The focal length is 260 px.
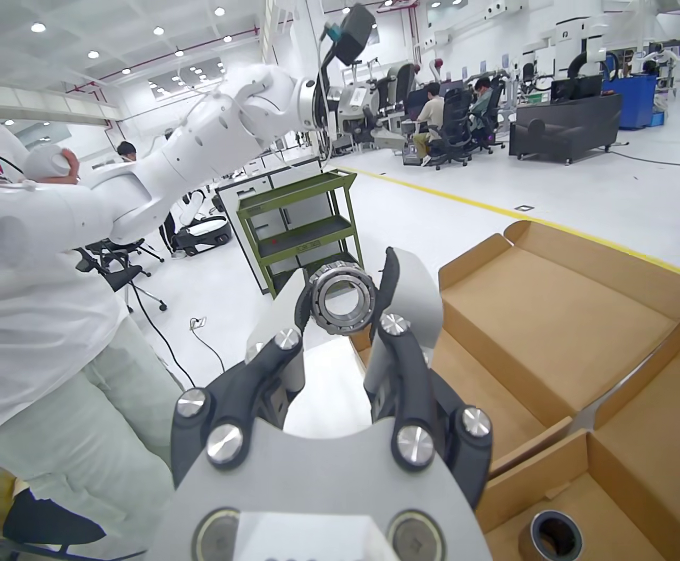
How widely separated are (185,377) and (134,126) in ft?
22.745

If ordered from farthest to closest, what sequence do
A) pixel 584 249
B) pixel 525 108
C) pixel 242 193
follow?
pixel 525 108 → pixel 242 193 → pixel 584 249

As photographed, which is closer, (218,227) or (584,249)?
(584,249)

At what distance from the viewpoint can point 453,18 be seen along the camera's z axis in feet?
15.493

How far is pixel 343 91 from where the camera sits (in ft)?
1.213

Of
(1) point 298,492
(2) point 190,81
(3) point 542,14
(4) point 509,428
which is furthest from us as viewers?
(2) point 190,81

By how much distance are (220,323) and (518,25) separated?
6.315 metres

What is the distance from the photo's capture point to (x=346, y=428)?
442 millimetres

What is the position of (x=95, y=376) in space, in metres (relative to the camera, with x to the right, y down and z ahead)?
(-0.477, 0.219, 0.478)

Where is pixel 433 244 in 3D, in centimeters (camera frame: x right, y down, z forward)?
(76.9, -18.5, 192.7)

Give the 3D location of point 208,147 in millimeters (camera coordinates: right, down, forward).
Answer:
(-200, -193, 400)

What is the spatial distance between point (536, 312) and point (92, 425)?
83.9 centimetres

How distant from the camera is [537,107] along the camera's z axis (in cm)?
238.1

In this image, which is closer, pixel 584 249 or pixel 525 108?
pixel 584 249

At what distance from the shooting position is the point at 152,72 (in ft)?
17.466

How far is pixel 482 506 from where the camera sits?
269 mm

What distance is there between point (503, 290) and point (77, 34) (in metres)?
6.889

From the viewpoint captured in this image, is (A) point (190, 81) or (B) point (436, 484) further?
(A) point (190, 81)

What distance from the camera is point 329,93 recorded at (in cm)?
36.7

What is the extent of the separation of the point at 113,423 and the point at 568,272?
36.65 inches

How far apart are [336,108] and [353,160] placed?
5.436 metres

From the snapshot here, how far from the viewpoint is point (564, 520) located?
8.65 inches

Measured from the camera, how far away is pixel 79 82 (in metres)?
5.055
